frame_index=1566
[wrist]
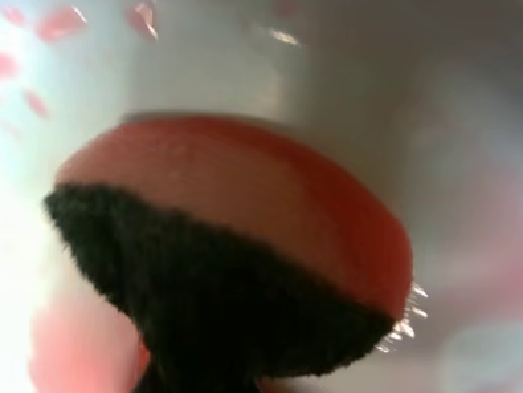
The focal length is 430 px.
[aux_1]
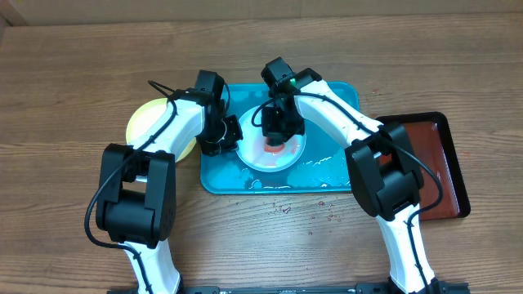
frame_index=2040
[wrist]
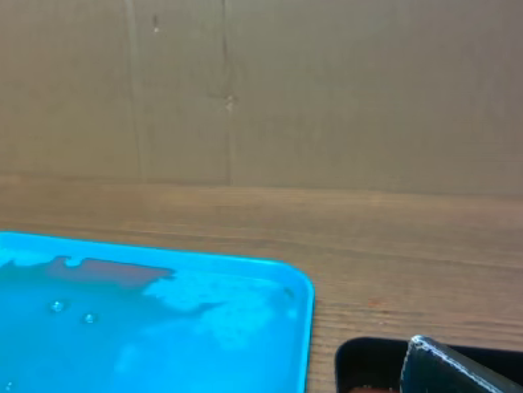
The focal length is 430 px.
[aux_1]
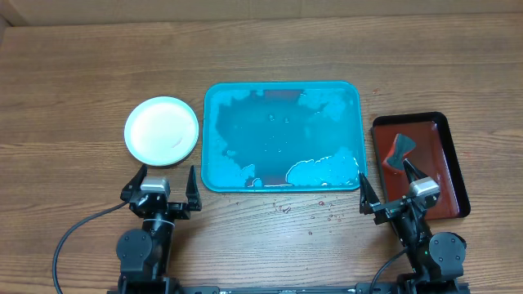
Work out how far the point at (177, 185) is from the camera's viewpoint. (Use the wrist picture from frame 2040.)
About 66.1 centimeters.
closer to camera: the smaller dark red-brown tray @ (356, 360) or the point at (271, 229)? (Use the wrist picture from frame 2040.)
The smaller dark red-brown tray @ (356, 360).
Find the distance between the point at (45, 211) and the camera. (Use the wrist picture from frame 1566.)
About 9.2 centimeters.
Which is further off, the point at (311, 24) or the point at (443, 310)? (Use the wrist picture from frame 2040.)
The point at (311, 24).
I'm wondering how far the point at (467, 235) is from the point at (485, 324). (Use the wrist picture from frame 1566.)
About 2.0 centimeters.
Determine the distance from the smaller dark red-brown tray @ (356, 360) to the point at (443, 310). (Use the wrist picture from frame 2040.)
About 12.9 centimeters.
